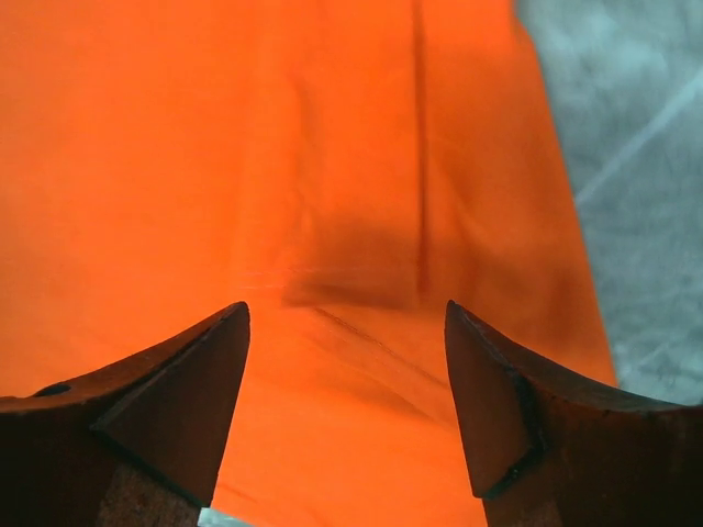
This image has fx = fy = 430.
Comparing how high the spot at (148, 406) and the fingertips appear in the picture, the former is lower.
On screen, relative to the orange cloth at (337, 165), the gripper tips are lower.
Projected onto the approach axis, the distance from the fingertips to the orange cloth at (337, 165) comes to 2.3 inches.
